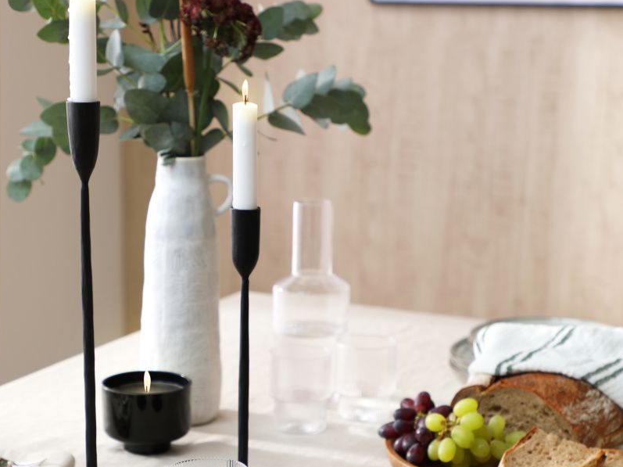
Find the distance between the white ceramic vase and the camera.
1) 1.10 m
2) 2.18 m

2

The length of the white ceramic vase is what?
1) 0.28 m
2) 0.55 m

1

